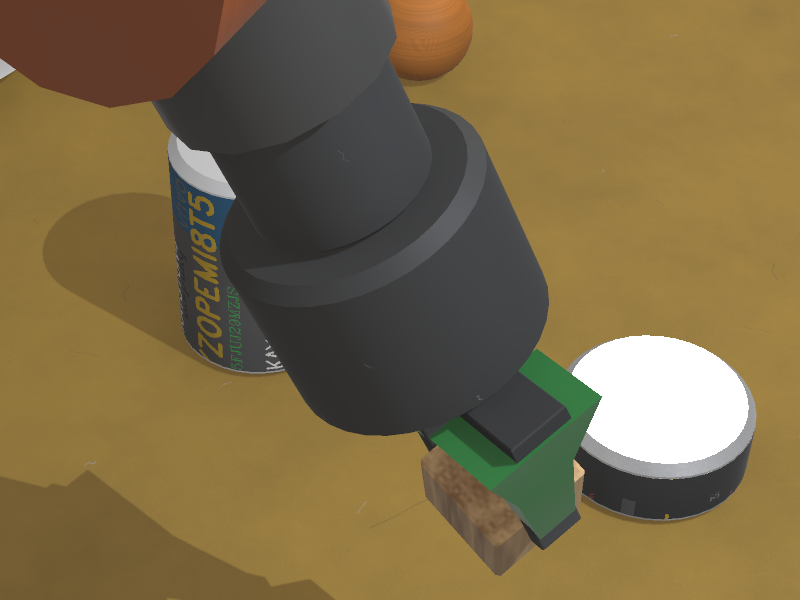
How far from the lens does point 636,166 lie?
957 mm

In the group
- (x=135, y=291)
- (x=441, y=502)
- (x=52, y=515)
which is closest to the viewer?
(x=441, y=502)

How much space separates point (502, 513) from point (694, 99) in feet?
1.558

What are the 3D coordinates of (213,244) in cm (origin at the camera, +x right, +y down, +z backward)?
(-8.0, -2.4, -78.4)

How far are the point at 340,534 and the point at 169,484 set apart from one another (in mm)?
79

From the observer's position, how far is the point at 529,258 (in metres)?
0.532

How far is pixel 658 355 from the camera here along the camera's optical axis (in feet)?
2.626

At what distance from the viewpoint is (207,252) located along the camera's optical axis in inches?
31.07

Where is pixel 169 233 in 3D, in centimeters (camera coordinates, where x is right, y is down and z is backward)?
(-11.5, -3.3, -90.9)

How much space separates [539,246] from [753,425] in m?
0.175

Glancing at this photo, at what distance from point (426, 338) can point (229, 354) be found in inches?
13.09

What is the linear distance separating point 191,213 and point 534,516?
0.903 ft

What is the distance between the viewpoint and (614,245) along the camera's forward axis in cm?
90.9

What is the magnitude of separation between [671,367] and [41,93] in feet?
1.301

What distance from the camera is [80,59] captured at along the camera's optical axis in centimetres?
43.1

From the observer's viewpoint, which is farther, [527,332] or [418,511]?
[418,511]

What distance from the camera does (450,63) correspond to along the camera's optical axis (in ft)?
3.243

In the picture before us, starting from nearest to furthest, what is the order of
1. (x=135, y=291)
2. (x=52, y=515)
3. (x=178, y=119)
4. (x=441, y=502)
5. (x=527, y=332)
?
1. (x=178, y=119)
2. (x=527, y=332)
3. (x=441, y=502)
4. (x=52, y=515)
5. (x=135, y=291)

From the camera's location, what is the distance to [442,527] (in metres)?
0.771

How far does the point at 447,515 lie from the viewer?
0.612 m

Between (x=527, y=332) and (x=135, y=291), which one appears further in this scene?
(x=135, y=291)

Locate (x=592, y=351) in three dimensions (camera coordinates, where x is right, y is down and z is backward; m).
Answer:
(0.084, 0.023, -0.801)
